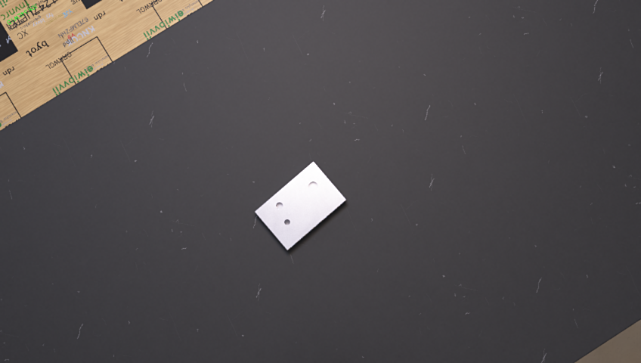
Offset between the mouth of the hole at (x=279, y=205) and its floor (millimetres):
5
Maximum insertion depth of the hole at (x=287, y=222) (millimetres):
9
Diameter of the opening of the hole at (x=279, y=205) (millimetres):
8
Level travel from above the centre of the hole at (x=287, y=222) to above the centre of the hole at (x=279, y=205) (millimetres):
19
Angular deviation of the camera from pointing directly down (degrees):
3
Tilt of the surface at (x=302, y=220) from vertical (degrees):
90
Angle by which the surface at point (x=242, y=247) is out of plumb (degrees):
90
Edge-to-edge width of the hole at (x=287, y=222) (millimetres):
6
